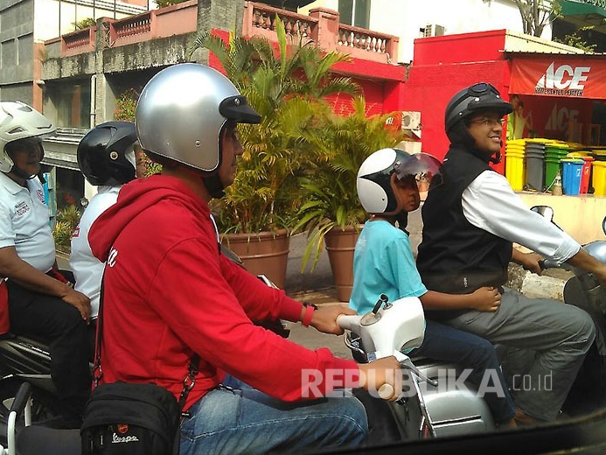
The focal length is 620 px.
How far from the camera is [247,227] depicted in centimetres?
549

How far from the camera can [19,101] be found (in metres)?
2.66

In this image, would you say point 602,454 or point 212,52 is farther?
point 212,52

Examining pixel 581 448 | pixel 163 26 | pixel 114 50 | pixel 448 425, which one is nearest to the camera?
pixel 581 448

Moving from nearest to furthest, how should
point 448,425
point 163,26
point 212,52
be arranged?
1. point 448,425
2. point 163,26
3. point 212,52

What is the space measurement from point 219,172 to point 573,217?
53.4 inches

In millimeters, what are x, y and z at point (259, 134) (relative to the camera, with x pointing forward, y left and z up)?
(5474, 386, 821)

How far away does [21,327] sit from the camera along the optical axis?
2.46 metres

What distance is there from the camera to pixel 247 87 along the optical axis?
5.88 meters

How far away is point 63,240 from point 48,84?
12.1ft

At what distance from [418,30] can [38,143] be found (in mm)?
11257

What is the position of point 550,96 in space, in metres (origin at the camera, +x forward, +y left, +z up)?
(2.90, -1.14, 0.60)

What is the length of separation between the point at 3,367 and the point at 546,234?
2.12 meters

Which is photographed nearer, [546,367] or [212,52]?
[546,367]

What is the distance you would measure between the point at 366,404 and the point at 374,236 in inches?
25.4

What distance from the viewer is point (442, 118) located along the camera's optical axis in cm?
262

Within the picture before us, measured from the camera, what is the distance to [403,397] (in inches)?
67.6

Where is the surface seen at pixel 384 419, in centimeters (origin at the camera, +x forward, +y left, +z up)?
(182, -24, -56)

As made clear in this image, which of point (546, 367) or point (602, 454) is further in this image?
point (546, 367)

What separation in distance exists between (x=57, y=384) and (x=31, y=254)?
0.59 metres

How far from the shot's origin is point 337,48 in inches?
449

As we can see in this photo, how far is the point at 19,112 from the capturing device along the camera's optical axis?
8.48 feet

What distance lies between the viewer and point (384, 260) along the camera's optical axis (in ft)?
7.15
